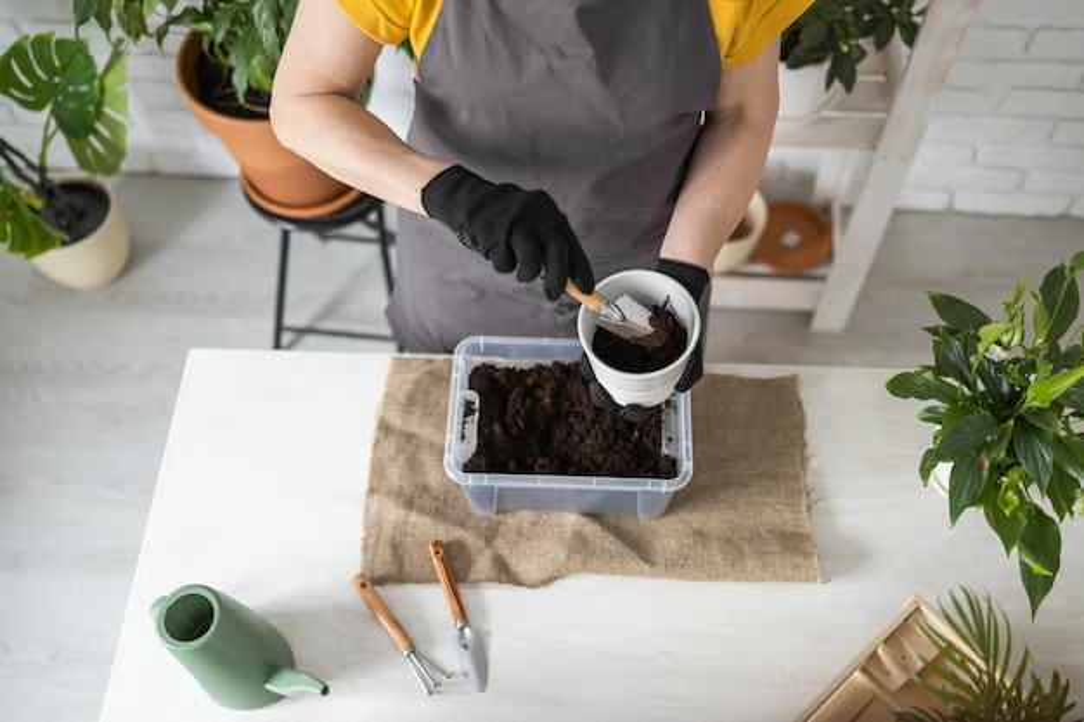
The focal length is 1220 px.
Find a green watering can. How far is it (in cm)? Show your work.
Location: (229, 648)
Edge pixels: (154, 601), (326, 693)
Span in pixels = √((326 - 154)² + (693 - 601)²) = 195 px
Real span ≈ 22.5 cm
Depth = focal length · real span / span in pixels = 1220 · 22.5 / 195 = 140.8 cm
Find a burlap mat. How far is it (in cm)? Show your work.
Location: (549, 547)
Edge pixels: (366, 499), (806, 496)
Span in pixels = √((806 - 366)² + (499 - 496)²) = 440 px
Real span ≈ 58.9 cm
Depth = focal length · real span / span in pixels = 1220 · 58.9 / 440 = 163.3 cm
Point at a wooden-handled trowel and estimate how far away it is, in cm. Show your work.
Location: (463, 627)
Edge pixels: (435, 539), (483, 691)
Span in pixels = √((483 - 435)² + (691 - 539)²) = 159 px
Real span ≈ 20.2 cm
Depth = focal length · real span / span in pixels = 1220 · 20.2 / 159 = 155.0 cm
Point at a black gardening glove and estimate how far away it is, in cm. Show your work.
Location: (509, 229)
Edge pixels: (430, 180), (593, 279)
Span in pixels = √((593 - 430)² + (279 - 180)²) = 191 px
Real span ≈ 23.2 cm
Depth = focal length · real span / span in pixels = 1220 · 23.2 / 191 = 148.2 cm
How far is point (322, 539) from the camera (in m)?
1.617
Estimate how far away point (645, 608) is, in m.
1.571
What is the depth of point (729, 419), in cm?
171.4
